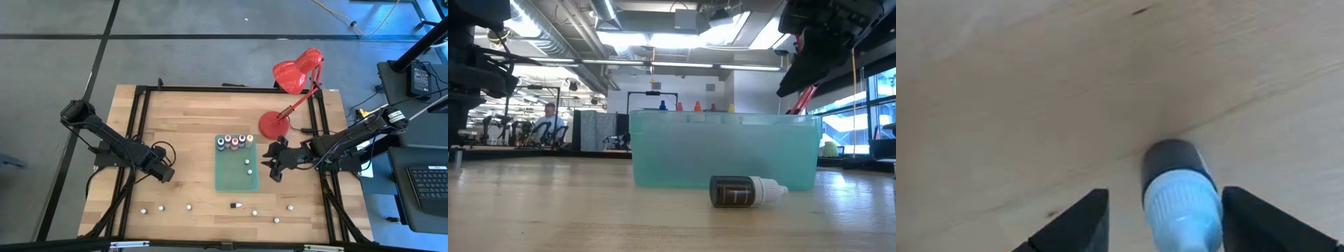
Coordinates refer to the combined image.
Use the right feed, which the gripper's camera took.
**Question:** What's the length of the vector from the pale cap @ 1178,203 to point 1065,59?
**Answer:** 52 millimetres

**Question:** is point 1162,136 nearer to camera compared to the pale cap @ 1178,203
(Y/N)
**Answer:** N

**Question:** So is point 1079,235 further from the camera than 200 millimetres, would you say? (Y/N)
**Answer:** N

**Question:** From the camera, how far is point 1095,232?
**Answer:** 81 millimetres

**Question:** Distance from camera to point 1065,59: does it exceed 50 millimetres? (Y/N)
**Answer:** Y

